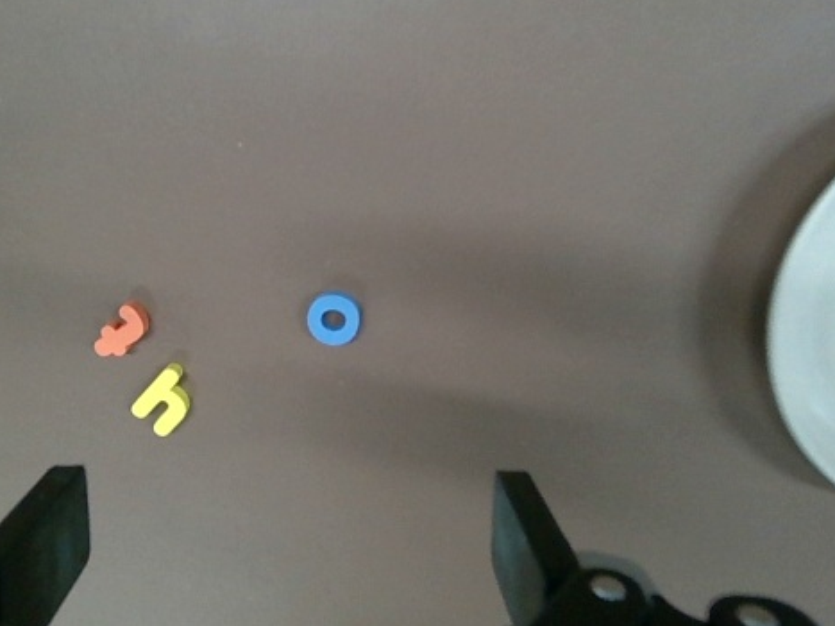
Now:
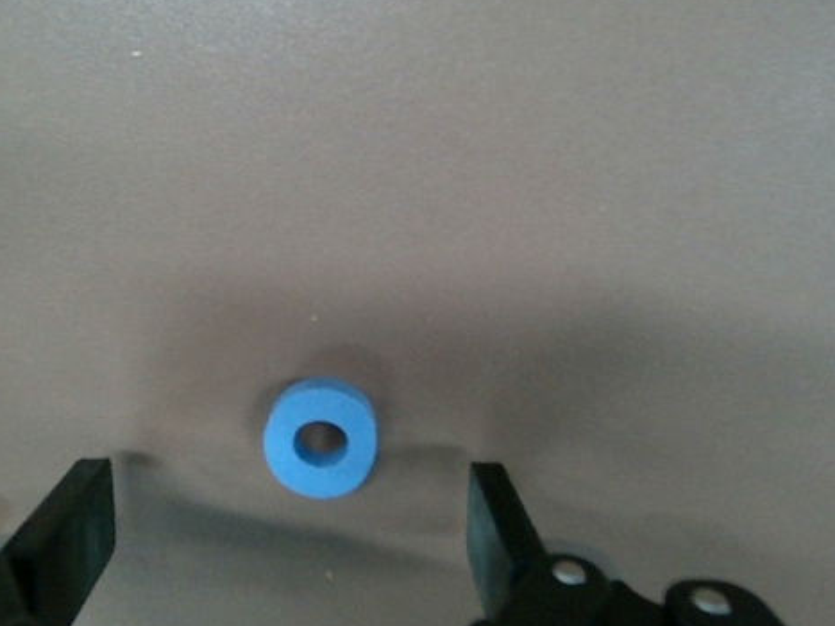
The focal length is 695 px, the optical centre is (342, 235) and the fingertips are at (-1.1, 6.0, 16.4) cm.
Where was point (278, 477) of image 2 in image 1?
[315, 336]
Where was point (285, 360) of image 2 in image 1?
[315, 284]
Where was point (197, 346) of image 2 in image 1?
[274, 278]
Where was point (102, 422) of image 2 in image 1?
[232, 314]
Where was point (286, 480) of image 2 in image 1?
[319, 337]
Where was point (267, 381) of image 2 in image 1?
[307, 294]
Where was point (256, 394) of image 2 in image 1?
[302, 300]
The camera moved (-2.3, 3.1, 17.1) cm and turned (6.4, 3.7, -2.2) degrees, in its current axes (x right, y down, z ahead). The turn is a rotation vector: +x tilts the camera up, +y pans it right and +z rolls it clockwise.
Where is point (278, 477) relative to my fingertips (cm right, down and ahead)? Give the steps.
Same point in image 1: (315, 336)
Lens distortion: small
Without the rotation = (315, 336) rotated by (-6.4, -3.7, 2.2) degrees = (263, 416)
Disparity in y = 416 - 477 = -61 px
Pixels from centre = 416 - 235 = 181 px
Depth = (focal length · move down - pixels from centre · move ahead) / disparity = (695 · 3.1 - 181 · 17.1) / (-61) = (2154.5 - 3095.1) / (-61) = -940.6 / (-61) = 15.4 cm
Right of the camera = (x - centre x) · depth / focal length = (278 - 342) · 15.4 / 695 = -1.4 cm
Down from the camera = (y - centre y) · depth / focal length = (477 - 235) · 15.4 / 695 = 5.4 cm
From the fingertips = (right, down, depth) - fingertips = (-1.4, 5.4, 15.4) - (-1.1, 6.0, 16.4) = (-0.3, -0.6, -1.0) cm
Would the fingertips close on that exact spot? yes
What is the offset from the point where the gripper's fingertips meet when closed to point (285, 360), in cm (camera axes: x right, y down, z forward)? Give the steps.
Same point in image 1: (315, 284)
Lens distortion: small
Without the rotation = (315, 284) rotated by (-6.4, -3.7, 2.2) degrees = (266, 361)
Disparity in x = 266 - 285 = -19 px
Pixels from centre = 266 - 342 = -76 px
Depth = (focal length · move right - pixels from centre · move ahead) / disparity = (695 · (-2.3) - (-76) · 17.1) / (-19) = (-1598.5 - (-1299.6)) / (-19) = -298.9 / (-19) = 15.7 cm
Right of the camera = (x - centre x) · depth / focal length = (285 - 342) · 15.7 / 695 = -1.3 cm
Down from the camera = (y - centre y) · depth / focal length = (360 - 235) · 15.7 / 695 = 2.8 cm
From the fingertips = (right, down, depth) - fingertips = (-1.3, 2.8, 15.7) - (-1.1, 6.0, 16.4) = (-0.2, -3.2, -0.7) cm
Would the fingertips close on that exact spot? no
